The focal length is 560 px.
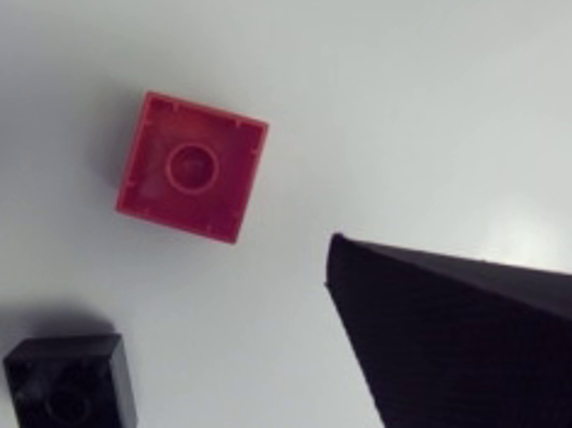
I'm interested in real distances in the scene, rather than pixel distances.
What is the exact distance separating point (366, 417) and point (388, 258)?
9.7 centimetres

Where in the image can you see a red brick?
(193, 169)

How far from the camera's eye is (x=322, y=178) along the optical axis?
0.162m

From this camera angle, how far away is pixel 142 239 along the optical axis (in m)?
0.158

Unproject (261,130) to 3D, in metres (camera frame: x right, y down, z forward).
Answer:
(-0.006, -0.020, 0.135)

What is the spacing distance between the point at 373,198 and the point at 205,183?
5.4cm

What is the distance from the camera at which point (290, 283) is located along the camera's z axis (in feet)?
0.542

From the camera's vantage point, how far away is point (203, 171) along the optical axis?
0.458 ft

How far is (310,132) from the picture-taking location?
160 millimetres

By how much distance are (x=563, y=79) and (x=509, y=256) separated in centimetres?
6.1

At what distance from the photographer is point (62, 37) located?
0.147 meters

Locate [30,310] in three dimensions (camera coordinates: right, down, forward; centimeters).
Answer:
(-7.7, 3.2, 15.7)

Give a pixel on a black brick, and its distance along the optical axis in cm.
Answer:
(71, 395), 14.1 cm

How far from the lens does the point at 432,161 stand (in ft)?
0.545

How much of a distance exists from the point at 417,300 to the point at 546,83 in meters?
0.116

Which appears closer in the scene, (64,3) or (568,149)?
(64,3)

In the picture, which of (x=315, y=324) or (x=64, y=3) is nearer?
(x=64, y=3)

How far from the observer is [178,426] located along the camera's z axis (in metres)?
0.168

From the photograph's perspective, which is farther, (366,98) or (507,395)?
(366,98)
